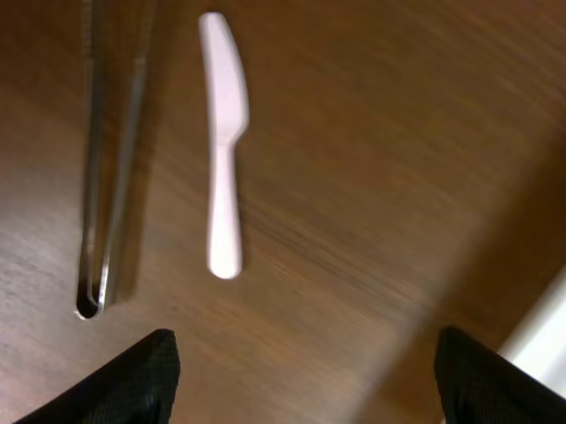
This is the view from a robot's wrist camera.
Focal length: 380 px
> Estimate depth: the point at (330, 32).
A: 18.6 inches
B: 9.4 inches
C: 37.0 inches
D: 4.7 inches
B
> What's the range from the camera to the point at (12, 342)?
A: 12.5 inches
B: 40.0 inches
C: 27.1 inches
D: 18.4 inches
A
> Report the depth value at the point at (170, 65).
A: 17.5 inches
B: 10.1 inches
B
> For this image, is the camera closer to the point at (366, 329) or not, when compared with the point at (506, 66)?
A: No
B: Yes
A
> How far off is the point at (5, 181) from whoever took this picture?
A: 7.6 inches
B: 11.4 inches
B
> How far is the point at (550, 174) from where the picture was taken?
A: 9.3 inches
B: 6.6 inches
A
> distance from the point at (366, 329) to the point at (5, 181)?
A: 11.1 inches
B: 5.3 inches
A
